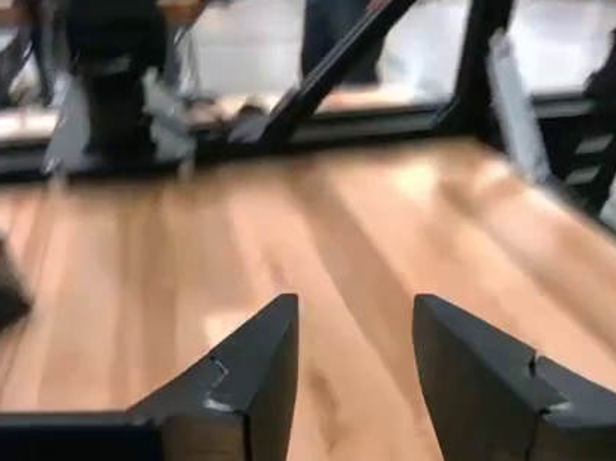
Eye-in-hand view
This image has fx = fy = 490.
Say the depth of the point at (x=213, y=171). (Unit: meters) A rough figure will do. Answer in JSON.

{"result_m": 0.47}

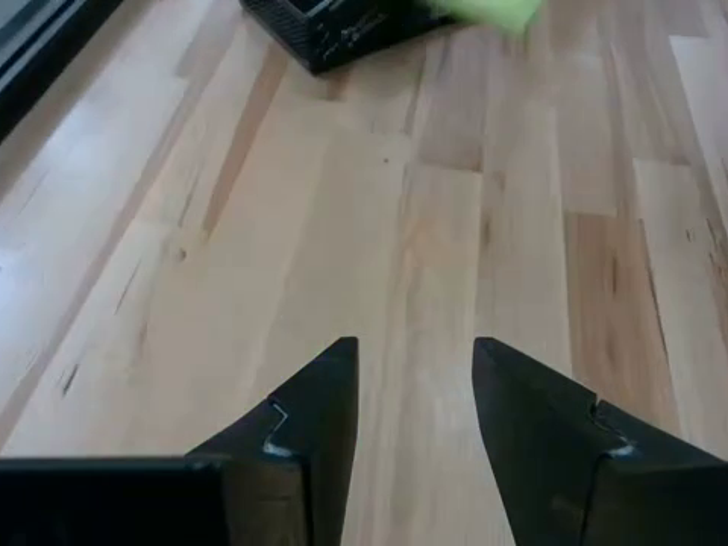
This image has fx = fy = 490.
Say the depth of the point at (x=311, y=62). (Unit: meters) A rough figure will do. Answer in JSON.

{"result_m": 0.33}

